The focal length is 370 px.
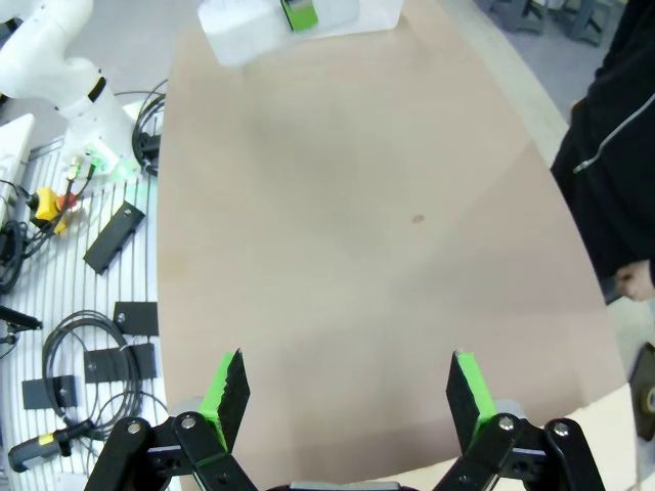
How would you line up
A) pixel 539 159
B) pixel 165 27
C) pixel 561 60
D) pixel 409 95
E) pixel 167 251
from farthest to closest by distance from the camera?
pixel 165 27 > pixel 561 60 > pixel 409 95 > pixel 539 159 > pixel 167 251

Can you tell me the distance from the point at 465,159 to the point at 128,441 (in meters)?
0.53

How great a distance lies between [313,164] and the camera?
0.52m

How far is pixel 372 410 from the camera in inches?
15.32

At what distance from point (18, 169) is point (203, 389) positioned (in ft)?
2.62

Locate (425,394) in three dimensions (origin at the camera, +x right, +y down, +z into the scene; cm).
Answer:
(11.0, 15.8, 39.3)

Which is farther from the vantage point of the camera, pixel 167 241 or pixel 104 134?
pixel 104 134

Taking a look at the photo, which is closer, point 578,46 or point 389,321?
point 389,321

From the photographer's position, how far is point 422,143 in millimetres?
523

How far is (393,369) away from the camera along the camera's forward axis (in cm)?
40.6

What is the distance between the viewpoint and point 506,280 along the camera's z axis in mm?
438

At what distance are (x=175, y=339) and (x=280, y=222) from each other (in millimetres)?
204

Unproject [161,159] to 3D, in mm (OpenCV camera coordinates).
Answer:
(-268, -155, 540)

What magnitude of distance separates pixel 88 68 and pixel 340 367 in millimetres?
669

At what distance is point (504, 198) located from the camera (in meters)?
0.48

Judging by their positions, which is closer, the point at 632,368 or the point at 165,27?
the point at 632,368

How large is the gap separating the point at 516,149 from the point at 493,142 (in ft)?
0.13

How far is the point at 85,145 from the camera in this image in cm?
62.7

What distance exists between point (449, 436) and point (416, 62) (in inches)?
23.54

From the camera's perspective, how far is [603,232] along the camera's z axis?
518 millimetres

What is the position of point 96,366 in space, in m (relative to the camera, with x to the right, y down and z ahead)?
(-0.413, 0.198, 0.550)

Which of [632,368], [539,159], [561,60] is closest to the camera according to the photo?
[539,159]

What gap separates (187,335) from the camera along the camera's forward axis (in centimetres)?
43.2
